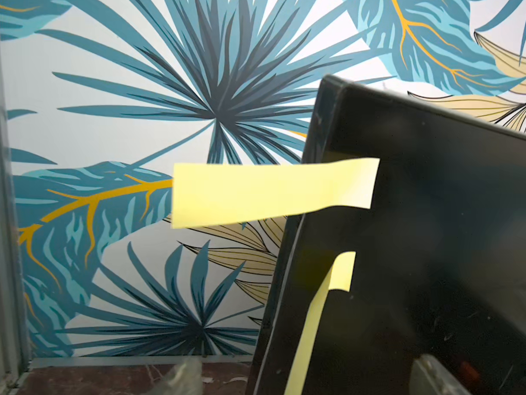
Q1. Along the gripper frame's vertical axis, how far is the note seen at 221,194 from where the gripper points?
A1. The TCP, moving up or down in the gripper's own frame to center on the note seen at 221,194, needs to go 5.4 centimetres up.

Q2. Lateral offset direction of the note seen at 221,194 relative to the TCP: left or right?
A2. To reach the note seen at 221,194, the hand has to go left.

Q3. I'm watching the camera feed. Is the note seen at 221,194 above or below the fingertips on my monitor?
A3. The note seen at 221,194 appears above the fingertips in the frame.

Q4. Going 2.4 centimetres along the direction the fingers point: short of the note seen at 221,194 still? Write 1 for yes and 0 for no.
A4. 0

